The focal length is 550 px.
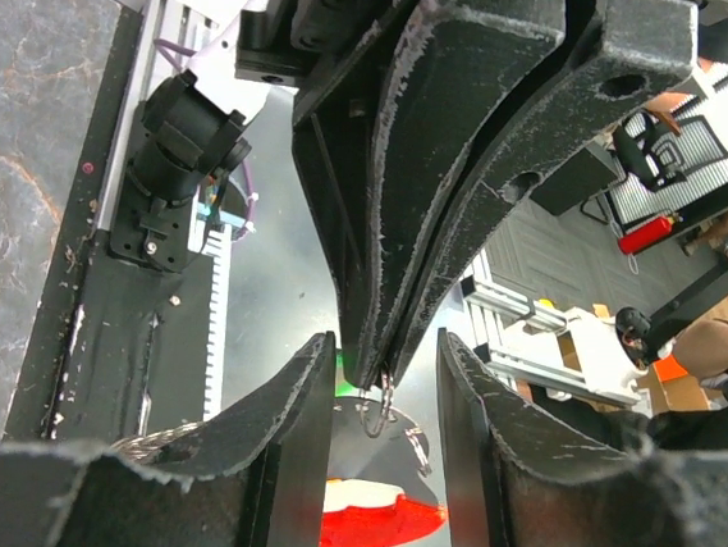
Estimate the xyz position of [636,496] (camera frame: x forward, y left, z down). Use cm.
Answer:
(3.3, -1.6, 1.3)

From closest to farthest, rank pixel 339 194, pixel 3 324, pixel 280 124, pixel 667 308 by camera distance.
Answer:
1. pixel 339 194
2. pixel 3 324
3. pixel 280 124
4. pixel 667 308

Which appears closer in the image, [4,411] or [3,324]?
[4,411]

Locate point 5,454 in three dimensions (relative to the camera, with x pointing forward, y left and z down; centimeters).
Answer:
(3.4, 2.2, 1.1)

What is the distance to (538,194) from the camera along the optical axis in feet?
10.622

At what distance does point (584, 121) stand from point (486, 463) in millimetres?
68

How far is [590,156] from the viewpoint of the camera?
303.0 centimetres

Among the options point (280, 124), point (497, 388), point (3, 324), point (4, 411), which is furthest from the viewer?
point (280, 124)

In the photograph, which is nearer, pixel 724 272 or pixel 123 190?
pixel 123 190

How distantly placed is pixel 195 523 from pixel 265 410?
0.138 feet

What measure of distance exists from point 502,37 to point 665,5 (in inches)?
1.21

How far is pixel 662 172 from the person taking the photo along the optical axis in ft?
12.335

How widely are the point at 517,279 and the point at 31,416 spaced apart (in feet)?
8.009

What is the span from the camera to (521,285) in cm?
263.7

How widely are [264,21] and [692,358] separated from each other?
940 millimetres

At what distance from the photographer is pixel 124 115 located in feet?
1.905

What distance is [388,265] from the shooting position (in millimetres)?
131

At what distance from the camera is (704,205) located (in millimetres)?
3725

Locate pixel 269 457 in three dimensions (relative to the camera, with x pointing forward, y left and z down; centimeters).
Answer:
(7.0, 1.2, 2.3)

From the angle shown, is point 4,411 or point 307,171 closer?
point 307,171

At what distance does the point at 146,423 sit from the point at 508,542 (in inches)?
17.54

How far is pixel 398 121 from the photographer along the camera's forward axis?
9.7cm

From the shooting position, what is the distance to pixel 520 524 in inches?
1.99
